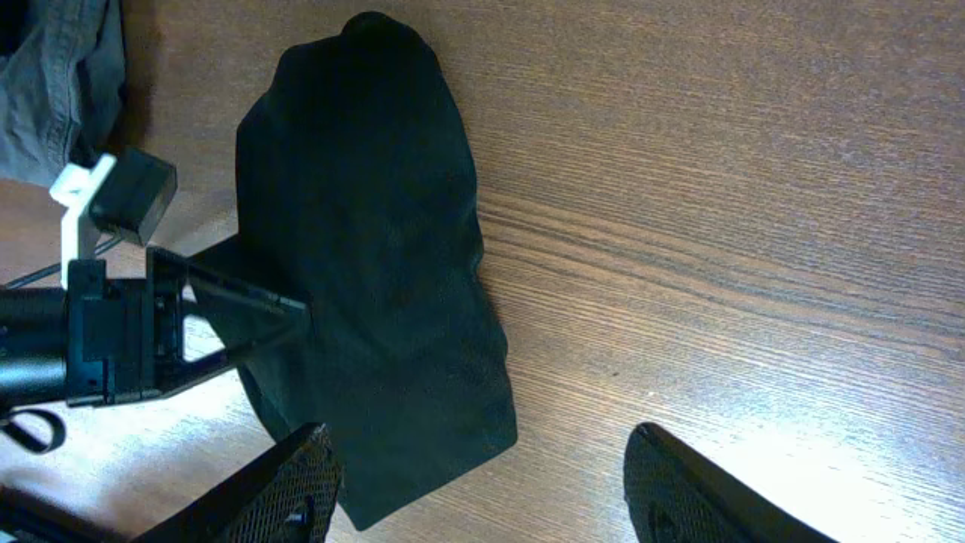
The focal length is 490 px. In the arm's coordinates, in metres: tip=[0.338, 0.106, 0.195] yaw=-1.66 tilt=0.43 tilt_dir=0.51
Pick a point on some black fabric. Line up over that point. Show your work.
Black fabric: pixel (356, 240)
Spot straight below the gripper: (566, 304)
Gap right in the image ≈ -0.111 m
Gap up in the image ≈ 0.038 m
Image right, in the arm's axes = (cos(yaw), sin(yaw)) = (cos(-1.66), sin(-1.66)) = (-0.089, -0.996)
Image up, in the arm's axes = (-sin(yaw), cos(yaw)) = (0.996, -0.089)
Move = gap right × image right + gap up × image up = -0.111 × (-0.089, -0.996) + 0.038 × (0.996, -0.089) = (0.048, 0.107) m
Goal = tip + move = (0.338, 0.106) + (0.048, 0.107) = (0.386, 0.213) m
Distance to move = √(0.048² + 0.107²) = 0.117 m
Lined up already (within 0.02 m)? 0.117 ≥ 0.02, so no
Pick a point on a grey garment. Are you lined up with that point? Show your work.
Grey garment: pixel (62, 73)
Spot straight below the gripper: (566, 304)
Gap right in the image ≈ -0.335 m
Gap up in the image ≈ 0.149 m
Image right, in the arm's axes = (cos(yaw), sin(yaw)) = (cos(-1.66), sin(-1.66)) = (-0.089, -0.996)
Image up, in the arm's axes = (-sin(yaw), cos(yaw)) = (0.996, -0.089)
Move = gap right × image right + gap up × image up = -0.335 × (-0.089, -0.996) + 0.149 × (0.996, -0.089) = (0.178, 0.320) m
Goal = tip + move = (0.338, 0.106) + (0.178, 0.320) = (0.516, 0.426) m
Distance to move = √(0.178² + 0.320²) = 0.366 m
Lined up (within 0.02 m)? 0.366 ≥ 0.02, so no
